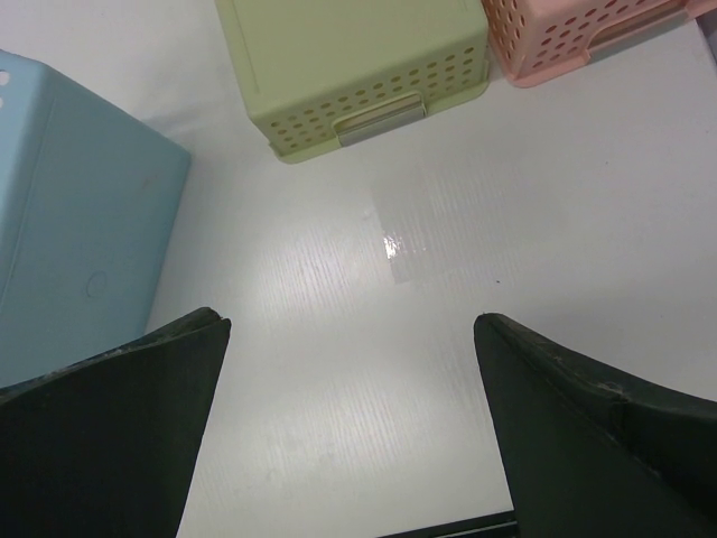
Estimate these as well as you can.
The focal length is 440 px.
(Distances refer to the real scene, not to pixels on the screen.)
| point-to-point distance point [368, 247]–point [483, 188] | 11.4 cm. |
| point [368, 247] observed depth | 40.1 cm. |
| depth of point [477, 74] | 36.8 cm. |
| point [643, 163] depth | 36.8 cm. |
